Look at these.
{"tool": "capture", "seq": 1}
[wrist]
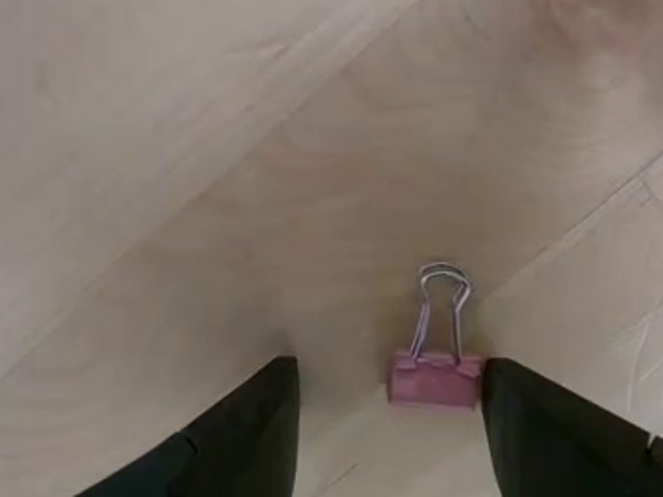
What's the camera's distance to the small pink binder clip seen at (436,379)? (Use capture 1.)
Its depth is about 108mm.
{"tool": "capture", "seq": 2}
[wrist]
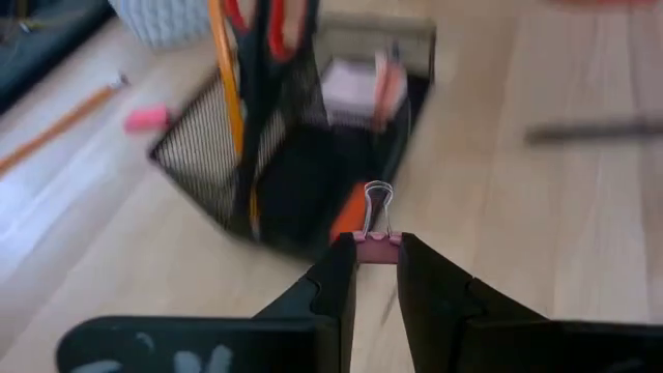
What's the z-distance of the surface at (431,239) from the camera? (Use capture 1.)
105mm.
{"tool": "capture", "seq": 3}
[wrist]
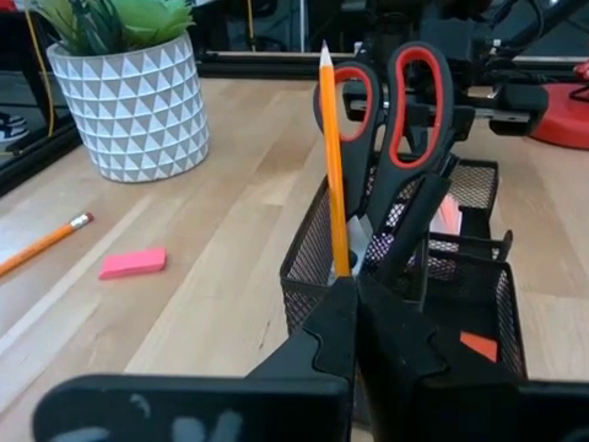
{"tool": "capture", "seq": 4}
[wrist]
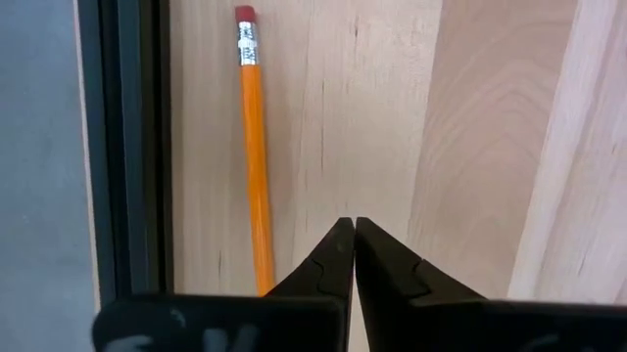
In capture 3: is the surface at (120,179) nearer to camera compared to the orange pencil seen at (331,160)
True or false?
False
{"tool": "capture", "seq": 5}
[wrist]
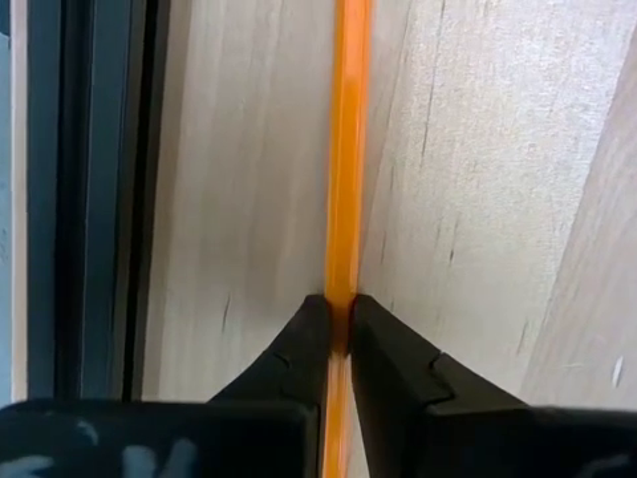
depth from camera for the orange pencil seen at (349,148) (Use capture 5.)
It's roughly 75mm from the lens.
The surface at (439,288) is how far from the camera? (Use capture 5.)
Approximately 80mm.
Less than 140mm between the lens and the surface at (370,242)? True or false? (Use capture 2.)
True
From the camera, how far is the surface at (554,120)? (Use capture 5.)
About 73mm from the camera.
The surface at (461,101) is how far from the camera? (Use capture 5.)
73mm, roughly.
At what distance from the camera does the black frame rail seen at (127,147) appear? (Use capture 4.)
The camera is 105mm from the black frame rail seen at (127,147).
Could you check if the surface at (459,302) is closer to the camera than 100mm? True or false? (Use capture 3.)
False
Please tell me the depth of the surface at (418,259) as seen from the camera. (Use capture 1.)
I'd say 106mm.
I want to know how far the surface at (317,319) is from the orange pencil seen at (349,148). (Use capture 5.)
approx 31mm
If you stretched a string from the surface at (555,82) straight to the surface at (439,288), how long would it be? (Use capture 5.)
roughly 39mm
